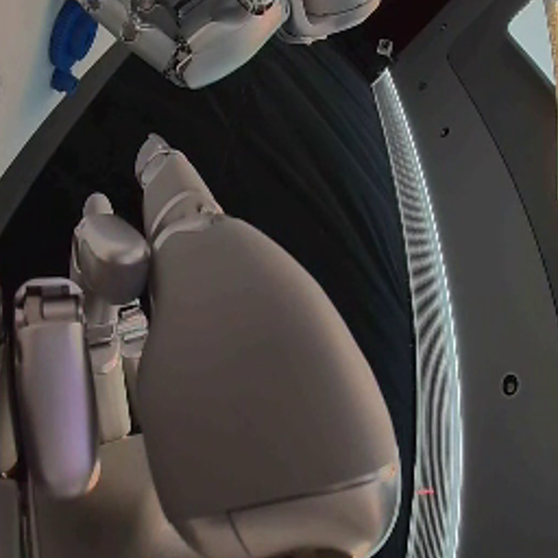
In this image, the depth of pixel (373, 273) is roughly 1.5m.
When pixel (393, 219) and pixel (269, 173) are compared by camera distance, the farther is pixel (393, 219).
Pixel (402, 280) has a depth from the camera of 1.8m.
The 3D distance between pixel (402, 280) and pixel (258, 164) comes to 1.3m.
The depth at pixel (258, 164) is 0.9m.
Pixel (395, 221) has a depth from the camera of 2.1m.
Seen from the camera, pixel (389, 186) lies at a depth of 2.2m.
